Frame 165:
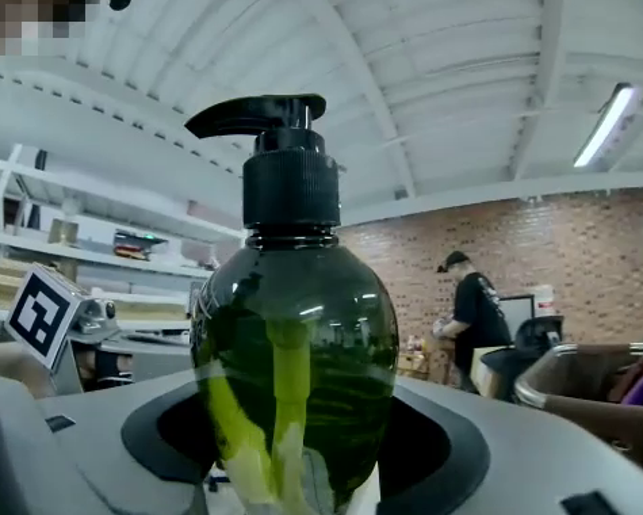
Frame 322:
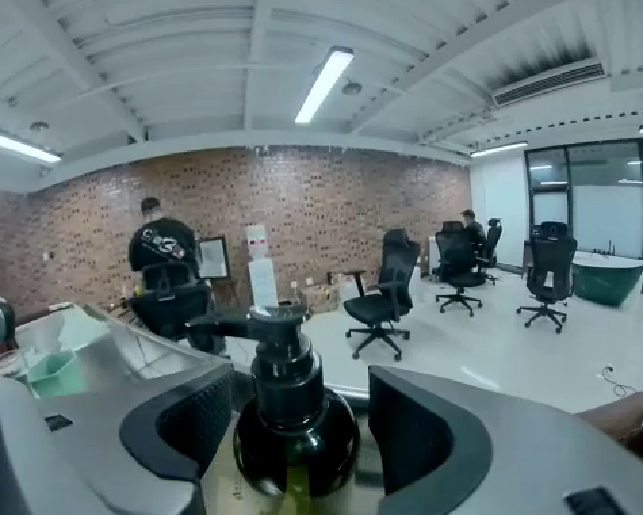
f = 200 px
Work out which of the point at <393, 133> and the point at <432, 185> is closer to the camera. The point at <393, 133>
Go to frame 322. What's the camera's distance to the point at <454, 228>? ~3.32 m
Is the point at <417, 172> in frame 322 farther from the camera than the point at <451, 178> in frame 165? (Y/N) Y
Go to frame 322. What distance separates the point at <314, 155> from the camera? ~3.65 m
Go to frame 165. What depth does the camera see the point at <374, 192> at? ~3.85 m
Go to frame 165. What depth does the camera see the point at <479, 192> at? ~2.98 m
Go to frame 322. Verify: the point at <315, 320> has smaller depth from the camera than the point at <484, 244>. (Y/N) Y
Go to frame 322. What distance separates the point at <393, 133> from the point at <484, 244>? ~3.00 m
